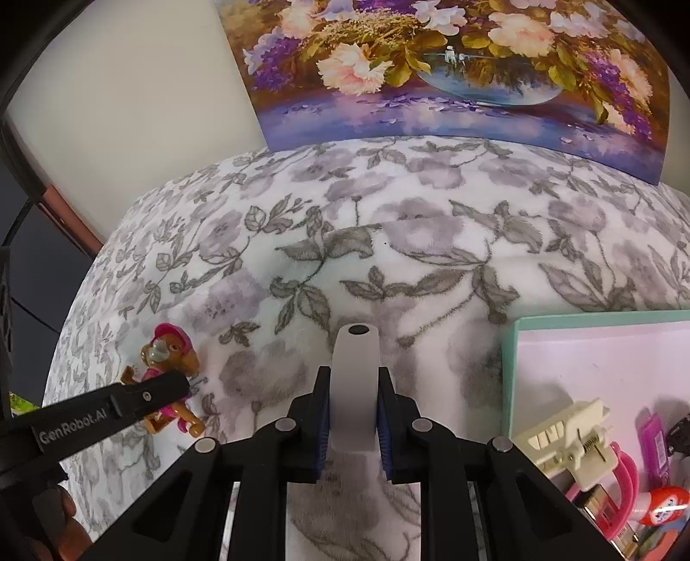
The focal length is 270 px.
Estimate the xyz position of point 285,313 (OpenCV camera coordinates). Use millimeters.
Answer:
(-46, 6, 186)

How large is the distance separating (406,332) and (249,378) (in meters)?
0.109

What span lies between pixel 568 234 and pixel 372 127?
0.822 ft

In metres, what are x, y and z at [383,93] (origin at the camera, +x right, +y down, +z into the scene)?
(0.039, -0.244, 0.235)

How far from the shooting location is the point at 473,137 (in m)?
0.244

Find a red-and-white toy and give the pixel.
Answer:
(663, 502)

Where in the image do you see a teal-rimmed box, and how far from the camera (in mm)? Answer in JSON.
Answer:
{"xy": [510, 370], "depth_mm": 105}

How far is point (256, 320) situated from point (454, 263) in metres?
0.147

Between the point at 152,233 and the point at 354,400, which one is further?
the point at 152,233

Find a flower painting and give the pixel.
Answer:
[453, 65]

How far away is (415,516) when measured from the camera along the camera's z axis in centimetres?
10.3

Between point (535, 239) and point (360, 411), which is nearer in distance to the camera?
point (360, 411)

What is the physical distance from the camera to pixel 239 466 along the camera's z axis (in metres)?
0.065

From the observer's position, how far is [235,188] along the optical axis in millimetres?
311

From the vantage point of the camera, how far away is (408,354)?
5.89 inches

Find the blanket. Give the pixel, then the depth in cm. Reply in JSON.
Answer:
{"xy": [387, 241], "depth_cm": 18.8}

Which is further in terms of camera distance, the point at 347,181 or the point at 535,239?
the point at 347,181

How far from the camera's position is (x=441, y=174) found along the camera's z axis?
0.715 ft

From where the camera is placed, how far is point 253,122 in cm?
33.4

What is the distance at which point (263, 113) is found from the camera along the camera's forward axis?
0.287 m

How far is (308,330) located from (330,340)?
1.8 cm
